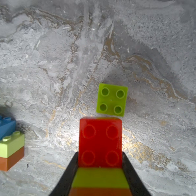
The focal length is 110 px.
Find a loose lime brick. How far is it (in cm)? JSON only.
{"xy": [112, 100], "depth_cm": 11.8}
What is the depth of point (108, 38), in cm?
15.0
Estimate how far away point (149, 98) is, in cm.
15.4
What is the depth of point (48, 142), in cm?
17.5
